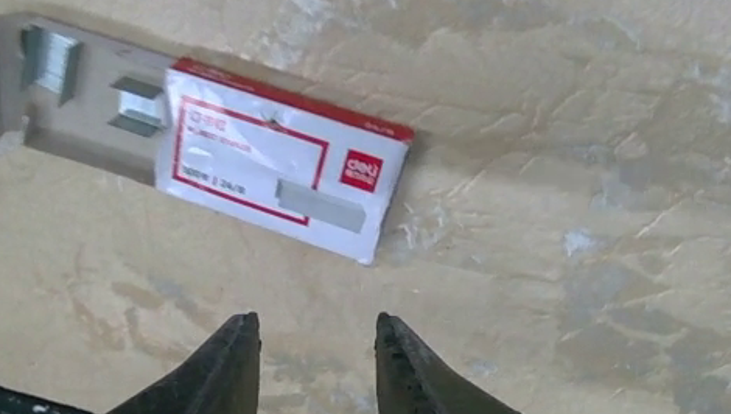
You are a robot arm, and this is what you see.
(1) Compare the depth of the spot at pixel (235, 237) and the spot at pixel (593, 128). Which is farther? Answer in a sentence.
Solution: The farther one is the spot at pixel (235, 237).
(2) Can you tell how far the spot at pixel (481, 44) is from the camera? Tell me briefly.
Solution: Estimated at 6.9 inches.
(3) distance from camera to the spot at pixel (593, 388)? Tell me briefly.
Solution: 8.5 inches from the camera.
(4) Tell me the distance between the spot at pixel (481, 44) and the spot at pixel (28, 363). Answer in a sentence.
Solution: The distance is about 8.4 inches.
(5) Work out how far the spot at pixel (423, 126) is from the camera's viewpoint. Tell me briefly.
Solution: Maybe 7.4 inches.
